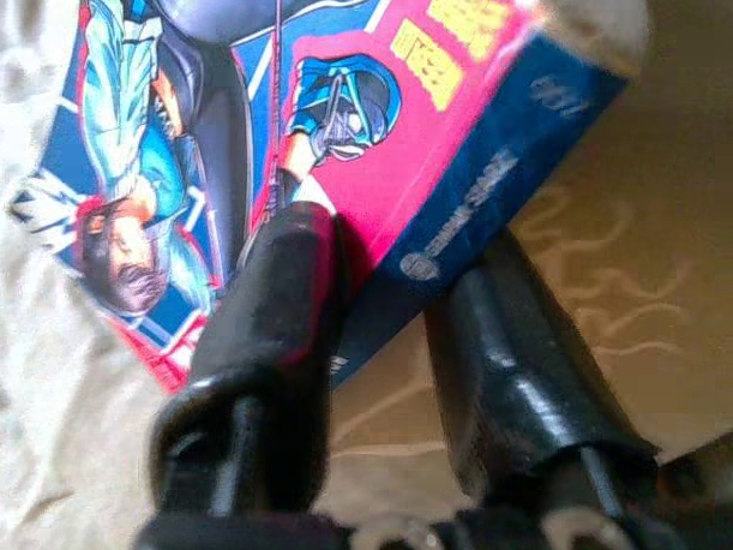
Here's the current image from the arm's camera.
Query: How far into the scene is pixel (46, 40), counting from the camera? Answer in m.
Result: Roughly 0.173 m.
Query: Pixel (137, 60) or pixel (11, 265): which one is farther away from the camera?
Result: Pixel (11, 265).
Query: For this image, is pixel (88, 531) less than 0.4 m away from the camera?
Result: Yes.
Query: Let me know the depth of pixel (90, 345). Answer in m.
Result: Roughly 0.218 m.
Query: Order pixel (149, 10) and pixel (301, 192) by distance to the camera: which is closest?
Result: Pixel (301, 192).
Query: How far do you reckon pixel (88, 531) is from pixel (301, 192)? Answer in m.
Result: Roughly 0.270 m.
